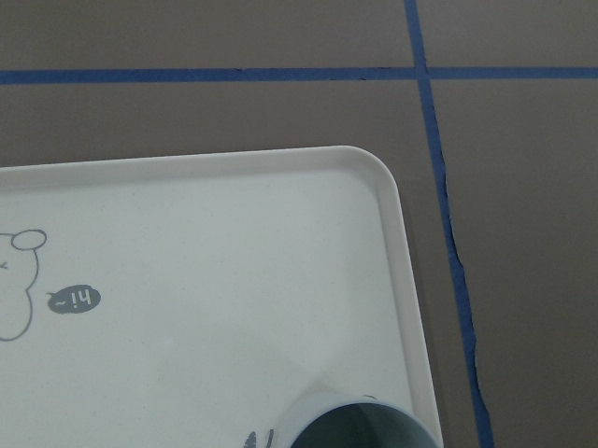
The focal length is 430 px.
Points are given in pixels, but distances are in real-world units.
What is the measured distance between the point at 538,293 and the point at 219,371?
8.68 inches

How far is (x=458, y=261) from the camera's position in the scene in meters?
0.296

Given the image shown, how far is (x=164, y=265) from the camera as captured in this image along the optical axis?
0.265 m

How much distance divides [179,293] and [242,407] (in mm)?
76

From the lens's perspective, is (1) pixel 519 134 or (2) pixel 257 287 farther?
(1) pixel 519 134

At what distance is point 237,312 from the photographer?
265 mm

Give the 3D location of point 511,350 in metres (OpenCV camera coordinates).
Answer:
(0.141, 0.082, 0.288)

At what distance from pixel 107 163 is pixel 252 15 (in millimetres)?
148

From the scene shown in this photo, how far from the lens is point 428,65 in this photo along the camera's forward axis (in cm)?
32.5

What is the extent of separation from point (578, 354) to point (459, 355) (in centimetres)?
8.8

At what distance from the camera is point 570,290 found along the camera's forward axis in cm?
30.4

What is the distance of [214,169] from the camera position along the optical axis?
0.918ft

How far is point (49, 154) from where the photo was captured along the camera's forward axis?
270 millimetres

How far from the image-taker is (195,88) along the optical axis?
0.962 feet

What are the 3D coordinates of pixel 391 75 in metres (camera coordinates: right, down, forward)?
(0.067, -0.111, 0.318)

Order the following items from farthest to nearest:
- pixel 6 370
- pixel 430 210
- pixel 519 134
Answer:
pixel 519 134 → pixel 430 210 → pixel 6 370

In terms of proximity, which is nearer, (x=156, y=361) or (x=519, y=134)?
(x=156, y=361)

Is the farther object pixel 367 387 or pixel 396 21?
pixel 396 21

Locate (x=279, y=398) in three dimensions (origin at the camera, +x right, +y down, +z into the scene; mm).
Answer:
(-12, 102, 258)

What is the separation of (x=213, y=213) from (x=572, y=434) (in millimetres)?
275

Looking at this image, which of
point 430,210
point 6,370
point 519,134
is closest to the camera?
point 6,370

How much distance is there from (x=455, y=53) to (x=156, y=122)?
8.90 inches

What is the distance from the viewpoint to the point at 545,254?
0.307 metres
